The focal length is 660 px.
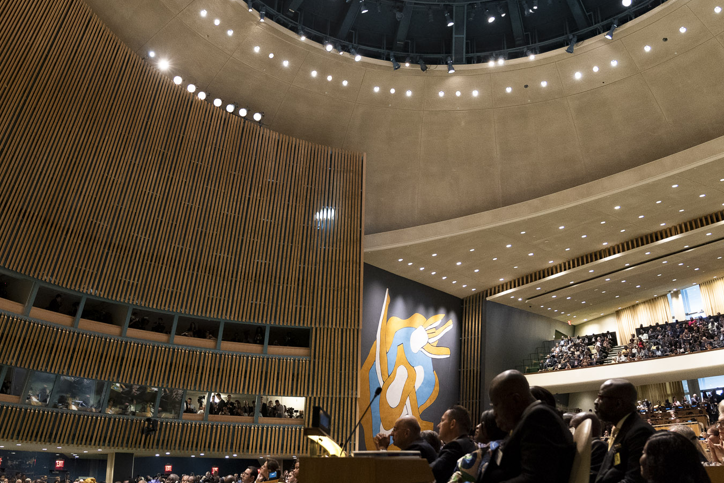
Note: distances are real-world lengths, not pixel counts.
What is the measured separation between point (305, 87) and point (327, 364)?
6853 millimetres

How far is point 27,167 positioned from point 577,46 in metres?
12.1

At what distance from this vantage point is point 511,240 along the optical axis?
59.4ft

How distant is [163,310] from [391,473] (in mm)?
11851

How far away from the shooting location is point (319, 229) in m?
16.3

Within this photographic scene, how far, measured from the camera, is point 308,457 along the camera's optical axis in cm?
256

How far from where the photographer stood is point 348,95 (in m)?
16.8

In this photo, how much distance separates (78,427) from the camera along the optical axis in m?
12.3

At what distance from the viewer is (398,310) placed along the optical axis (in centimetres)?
1896

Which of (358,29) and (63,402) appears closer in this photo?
(63,402)

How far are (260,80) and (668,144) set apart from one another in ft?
32.8

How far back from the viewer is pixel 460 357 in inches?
823

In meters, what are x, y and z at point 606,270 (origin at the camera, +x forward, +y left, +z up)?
(20.67, -7.33, -0.84)

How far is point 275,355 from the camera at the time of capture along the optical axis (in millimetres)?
15150

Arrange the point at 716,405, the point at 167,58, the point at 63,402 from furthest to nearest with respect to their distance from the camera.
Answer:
the point at 716,405 > the point at 167,58 > the point at 63,402

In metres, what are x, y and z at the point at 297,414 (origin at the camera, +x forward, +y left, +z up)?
(15.22, 1.51, -3.96)

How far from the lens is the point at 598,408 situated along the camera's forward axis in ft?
11.4

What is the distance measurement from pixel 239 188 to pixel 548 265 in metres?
10.2

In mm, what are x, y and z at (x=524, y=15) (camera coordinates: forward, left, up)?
(16112, -3899, 5468)

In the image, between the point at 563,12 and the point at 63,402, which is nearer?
the point at 63,402

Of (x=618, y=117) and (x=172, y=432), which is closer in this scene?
(x=172, y=432)

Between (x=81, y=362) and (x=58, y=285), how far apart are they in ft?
5.28

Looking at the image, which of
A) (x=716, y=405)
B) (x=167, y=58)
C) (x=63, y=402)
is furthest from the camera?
(x=716, y=405)
